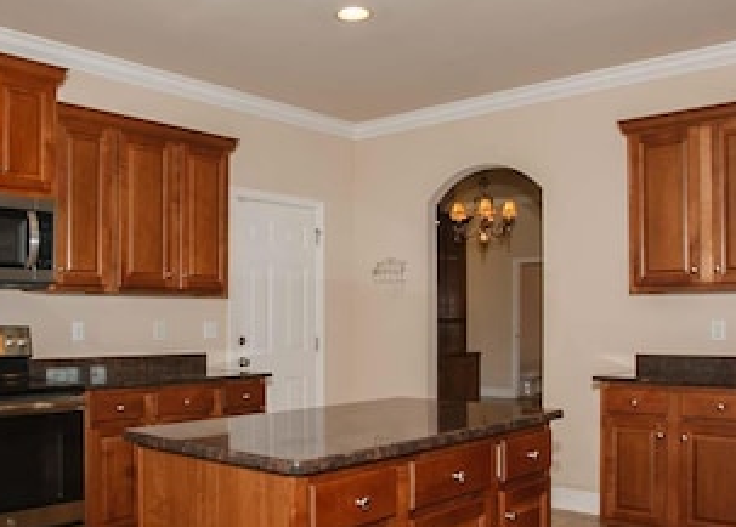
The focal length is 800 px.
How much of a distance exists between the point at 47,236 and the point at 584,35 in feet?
10.0

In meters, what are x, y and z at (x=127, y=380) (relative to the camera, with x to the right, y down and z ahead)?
(-1.45, 0.70, 4.68)

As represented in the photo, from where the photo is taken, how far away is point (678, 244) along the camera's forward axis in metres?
4.69

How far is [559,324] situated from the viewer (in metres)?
5.35

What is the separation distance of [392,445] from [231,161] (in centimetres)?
371

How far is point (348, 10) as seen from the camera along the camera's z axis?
409 cm

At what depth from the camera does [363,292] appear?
252 inches

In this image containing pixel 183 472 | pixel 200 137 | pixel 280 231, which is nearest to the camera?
pixel 183 472

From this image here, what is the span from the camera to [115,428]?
405 cm

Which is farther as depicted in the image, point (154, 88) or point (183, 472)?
point (154, 88)

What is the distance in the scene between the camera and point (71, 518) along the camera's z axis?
3801mm

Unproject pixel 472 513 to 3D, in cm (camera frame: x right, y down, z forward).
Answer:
(32, 78, 248)

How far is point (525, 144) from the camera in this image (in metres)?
5.60

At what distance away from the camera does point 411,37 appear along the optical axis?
451 cm

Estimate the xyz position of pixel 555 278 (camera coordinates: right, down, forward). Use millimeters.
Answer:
(1208, 105, 5381)

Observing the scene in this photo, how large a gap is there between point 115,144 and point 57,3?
832mm

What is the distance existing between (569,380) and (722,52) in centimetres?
212

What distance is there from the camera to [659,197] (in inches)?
188

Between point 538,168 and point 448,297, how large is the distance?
1.74 m

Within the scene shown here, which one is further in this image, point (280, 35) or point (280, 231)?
point (280, 231)

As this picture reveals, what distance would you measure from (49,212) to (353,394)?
3084 mm

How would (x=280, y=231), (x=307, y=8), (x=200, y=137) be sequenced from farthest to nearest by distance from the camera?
1. (x=280, y=231)
2. (x=200, y=137)
3. (x=307, y=8)

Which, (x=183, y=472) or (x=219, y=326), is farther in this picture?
(x=219, y=326)
